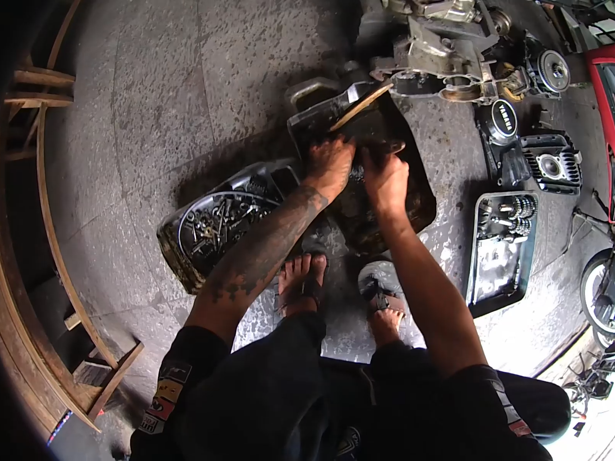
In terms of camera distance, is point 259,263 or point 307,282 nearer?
point 259,263

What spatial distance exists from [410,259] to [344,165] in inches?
6.83

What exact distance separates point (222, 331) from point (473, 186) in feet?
1.913

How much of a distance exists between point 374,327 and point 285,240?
1.040 ft

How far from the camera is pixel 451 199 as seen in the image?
0.468 meters

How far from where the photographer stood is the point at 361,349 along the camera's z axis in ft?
1.878

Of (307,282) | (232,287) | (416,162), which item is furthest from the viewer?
(307,282)

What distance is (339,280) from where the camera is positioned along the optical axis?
20.46 inches

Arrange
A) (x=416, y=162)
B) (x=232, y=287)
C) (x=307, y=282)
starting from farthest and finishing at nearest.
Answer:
(x=307, y=282) > (x=416, y=162) > (x=232, y=287)

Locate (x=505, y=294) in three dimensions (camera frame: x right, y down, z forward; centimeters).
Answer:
(58.9, 20.1, 51.0)

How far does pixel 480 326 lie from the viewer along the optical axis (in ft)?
1.838

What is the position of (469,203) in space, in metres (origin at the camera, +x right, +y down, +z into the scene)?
(0.386, -0.065, 0.469)

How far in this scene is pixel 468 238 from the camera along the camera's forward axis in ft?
1.593

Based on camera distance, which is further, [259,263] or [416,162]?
[416,162]

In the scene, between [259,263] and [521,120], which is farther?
[521,120]

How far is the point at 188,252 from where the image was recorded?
0.488 metres

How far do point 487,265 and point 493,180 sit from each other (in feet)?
0.779

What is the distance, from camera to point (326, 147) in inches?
14.23

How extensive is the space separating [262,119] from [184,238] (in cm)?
30.8

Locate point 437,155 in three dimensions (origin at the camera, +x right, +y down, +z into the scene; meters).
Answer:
(0.281, -0.168, 0.445)

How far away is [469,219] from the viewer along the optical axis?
1.559ft

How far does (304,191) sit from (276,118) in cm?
20.6

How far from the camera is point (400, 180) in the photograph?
0.336 metres
